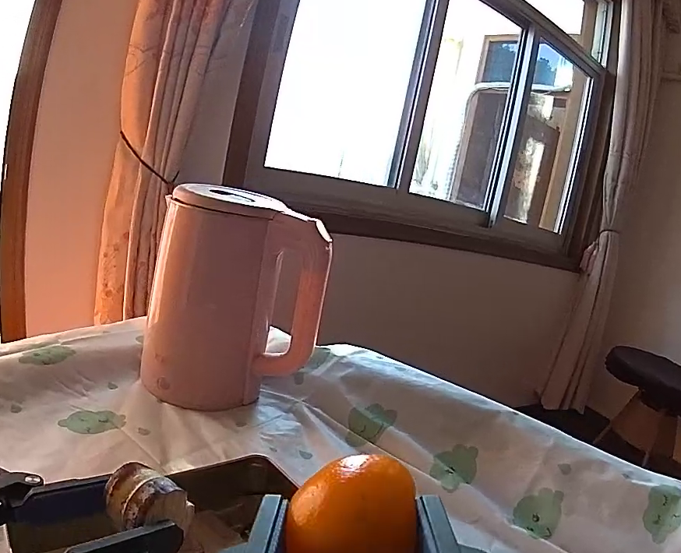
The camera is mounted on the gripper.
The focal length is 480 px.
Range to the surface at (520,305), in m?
Roughly 1.999 m from the viewpoint.
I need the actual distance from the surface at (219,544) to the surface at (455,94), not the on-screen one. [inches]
My estimate is 66.4 in.
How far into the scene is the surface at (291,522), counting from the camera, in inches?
It's 3.9 in away.
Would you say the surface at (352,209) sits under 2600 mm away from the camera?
yes
